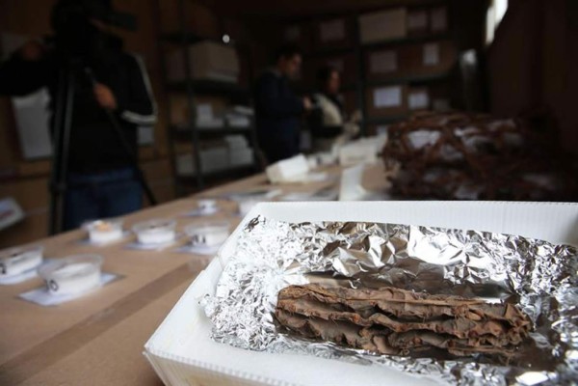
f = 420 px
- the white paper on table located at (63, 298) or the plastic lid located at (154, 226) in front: the white paper on table
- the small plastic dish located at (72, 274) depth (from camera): 59.9 cm
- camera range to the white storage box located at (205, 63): 231.5 cm
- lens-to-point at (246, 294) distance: 43.7 cm
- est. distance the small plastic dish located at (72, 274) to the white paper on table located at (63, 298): 3.5 cm
